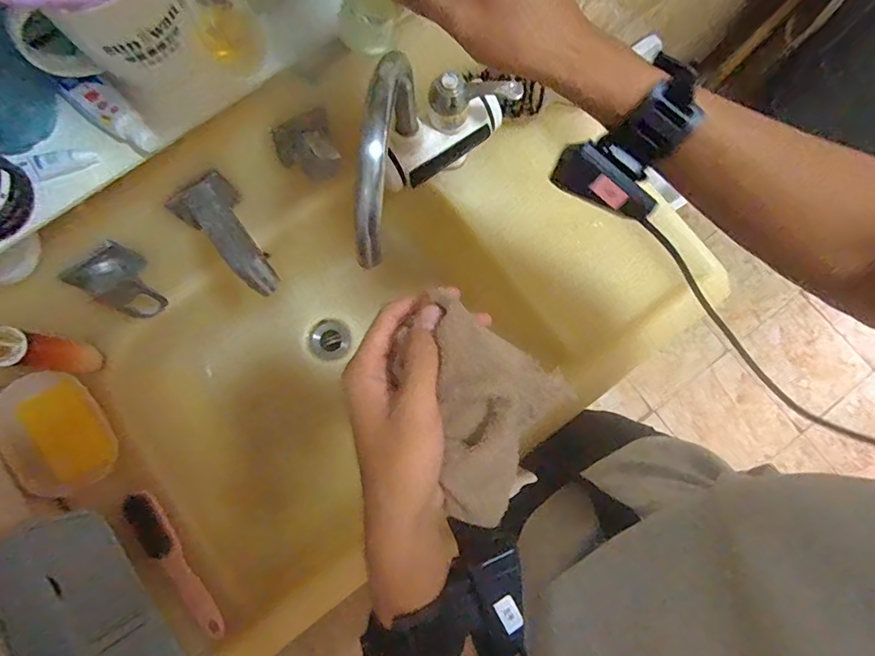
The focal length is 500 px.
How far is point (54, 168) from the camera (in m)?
0.358
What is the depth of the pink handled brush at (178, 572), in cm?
57.8
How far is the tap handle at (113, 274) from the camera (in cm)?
55.4
